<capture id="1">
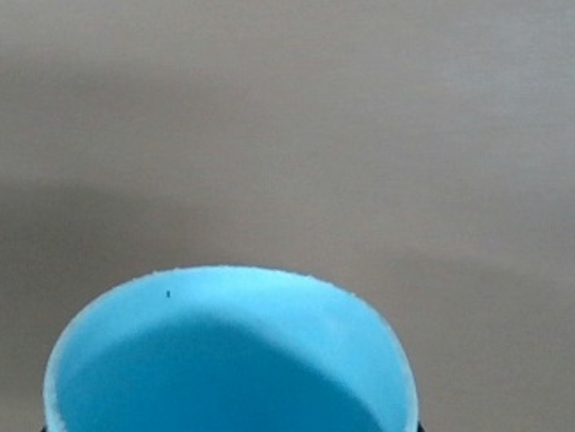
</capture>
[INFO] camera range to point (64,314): 30.4 centimeters.
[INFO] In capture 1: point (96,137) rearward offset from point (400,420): 14.7 centimeters.
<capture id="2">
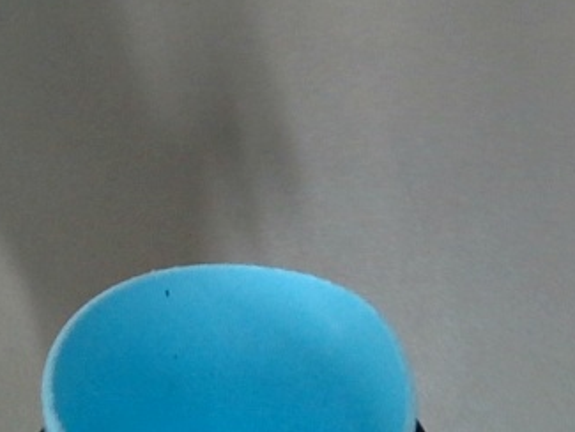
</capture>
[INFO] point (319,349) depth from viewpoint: 16.0 centimeters.
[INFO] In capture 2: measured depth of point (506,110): 23.0 centimeters.
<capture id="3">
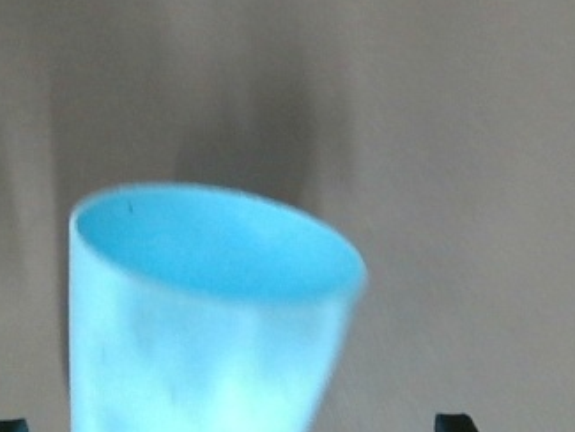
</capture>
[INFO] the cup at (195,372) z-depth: 16.3 centimeters.
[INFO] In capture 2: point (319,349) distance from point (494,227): 10.4 centimeters.
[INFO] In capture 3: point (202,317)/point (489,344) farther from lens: Point (489,344).
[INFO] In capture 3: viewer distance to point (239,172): 21.5 centimeters.
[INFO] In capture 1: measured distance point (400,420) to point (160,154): 17.8 centimeters.
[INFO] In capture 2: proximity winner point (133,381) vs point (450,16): Point (133,381).
